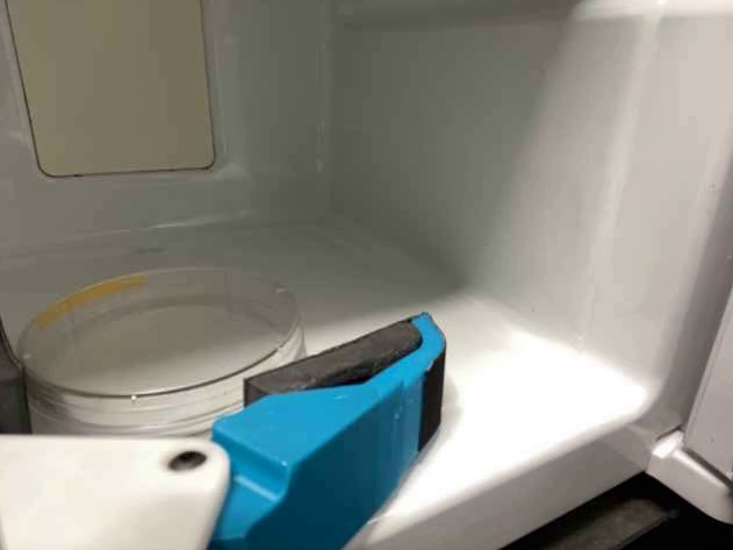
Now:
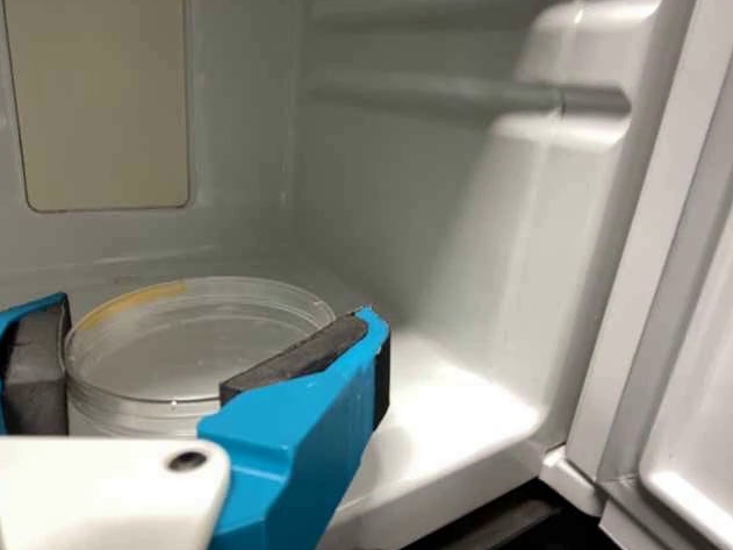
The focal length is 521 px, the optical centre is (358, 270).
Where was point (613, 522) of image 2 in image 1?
out of view
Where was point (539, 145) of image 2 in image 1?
[644, 20]
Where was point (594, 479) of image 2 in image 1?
[727, 475]
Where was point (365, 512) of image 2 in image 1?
[415, 522]
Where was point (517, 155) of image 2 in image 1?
[611, 42]
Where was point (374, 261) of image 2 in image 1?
[424, 215]
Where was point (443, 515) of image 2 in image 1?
[522, 524]
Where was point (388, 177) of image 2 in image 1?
[437, 110]
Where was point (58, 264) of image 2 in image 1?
[79, 236]
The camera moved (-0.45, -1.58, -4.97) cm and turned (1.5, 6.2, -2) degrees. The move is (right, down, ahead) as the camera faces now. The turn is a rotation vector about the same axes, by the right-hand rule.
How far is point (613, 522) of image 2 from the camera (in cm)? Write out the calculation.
Same point in image 1: out of view, so can't triangulate
Estimated depth: about 21.9 cm
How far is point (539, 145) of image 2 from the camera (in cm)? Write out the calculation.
Same point in image 1: (644, 20)
Lens distortion: small
Corrected for the turn = (644, 20) rotated by (-1.5, -6.2, 2) degrees = (579, 57)
Shift in y = 57 - 145 = -88 px
Pixels from centre = 57 - 270 = -213 px
Depth = (focal length * move down - pixels from centre * move ahead) / shift = (521 * (-1.58) - (-213) * (-4.97)) / (-88) = (-823.18 - 1058.61) / (-88) = -1881.79 / (-88) = 21.4 cm
